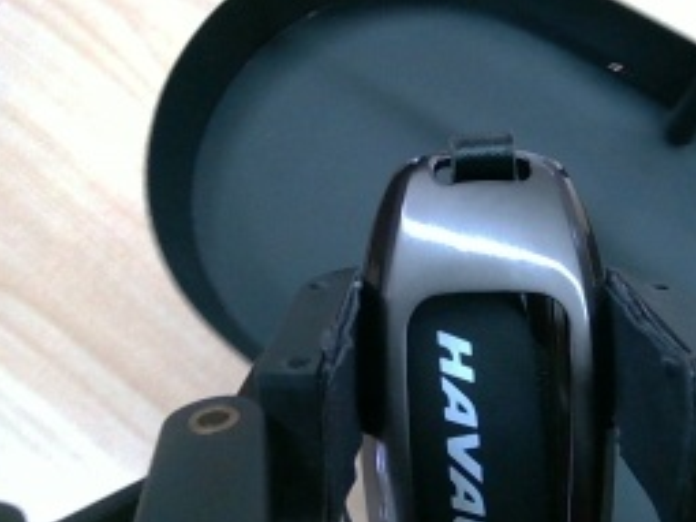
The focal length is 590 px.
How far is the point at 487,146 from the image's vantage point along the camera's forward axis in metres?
0.10

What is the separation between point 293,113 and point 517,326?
6.25 inches

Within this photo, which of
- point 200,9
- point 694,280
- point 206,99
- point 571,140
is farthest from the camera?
point 200,9

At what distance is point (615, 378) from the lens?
0.284 feet

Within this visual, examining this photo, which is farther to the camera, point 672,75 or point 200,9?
point 200,9

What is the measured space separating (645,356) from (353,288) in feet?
0.15

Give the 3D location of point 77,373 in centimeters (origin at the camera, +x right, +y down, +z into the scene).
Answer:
(-9.3, 3.9, 21.9)

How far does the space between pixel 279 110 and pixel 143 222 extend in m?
0.06

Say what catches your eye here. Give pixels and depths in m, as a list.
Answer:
- HAVAL key fob (484, 405): 0.086 m

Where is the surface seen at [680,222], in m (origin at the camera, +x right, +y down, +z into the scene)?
(0.109, -0.013, 0.182)

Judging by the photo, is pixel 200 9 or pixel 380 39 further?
pixel 200 9

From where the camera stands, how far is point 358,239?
0.680ft

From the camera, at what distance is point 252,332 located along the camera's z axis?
208 millimetres

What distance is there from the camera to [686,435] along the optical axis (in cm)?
6.7

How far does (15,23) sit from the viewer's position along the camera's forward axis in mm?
263

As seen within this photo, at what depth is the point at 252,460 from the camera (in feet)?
0.21

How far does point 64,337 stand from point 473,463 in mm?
181

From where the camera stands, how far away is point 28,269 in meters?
0.23
